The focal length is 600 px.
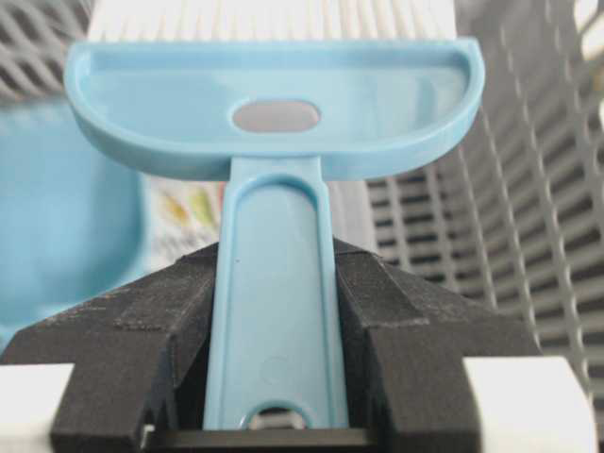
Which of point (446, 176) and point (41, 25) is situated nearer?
point (41, 25)

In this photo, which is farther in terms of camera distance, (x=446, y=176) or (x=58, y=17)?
(x=446, y=176)

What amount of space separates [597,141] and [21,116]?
12.95 inches

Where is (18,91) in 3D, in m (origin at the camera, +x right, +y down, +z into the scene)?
(-0.173, -0.084, 0.380)

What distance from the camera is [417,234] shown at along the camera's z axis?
1.373 feet

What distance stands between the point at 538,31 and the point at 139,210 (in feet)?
0.809

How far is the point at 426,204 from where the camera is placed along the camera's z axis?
425 millimetres

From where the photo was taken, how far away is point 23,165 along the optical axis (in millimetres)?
363

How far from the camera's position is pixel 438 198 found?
1.397ft

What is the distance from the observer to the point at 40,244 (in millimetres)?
349

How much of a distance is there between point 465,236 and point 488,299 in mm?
46

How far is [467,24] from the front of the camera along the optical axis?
1.224 feet

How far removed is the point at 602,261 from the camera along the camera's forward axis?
0.300 m

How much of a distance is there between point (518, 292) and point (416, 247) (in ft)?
0.252

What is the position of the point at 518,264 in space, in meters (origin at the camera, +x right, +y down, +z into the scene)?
(0.136, 0.025, 0.360)

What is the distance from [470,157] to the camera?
40.5 centimetres

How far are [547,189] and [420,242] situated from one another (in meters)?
0.104

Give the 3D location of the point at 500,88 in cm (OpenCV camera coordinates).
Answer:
(12.8, -8.2, 36.7)

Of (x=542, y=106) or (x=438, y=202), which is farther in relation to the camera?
(x=438, y=202)

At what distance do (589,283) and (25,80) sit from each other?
0.349 metres

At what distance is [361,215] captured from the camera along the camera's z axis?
366mm
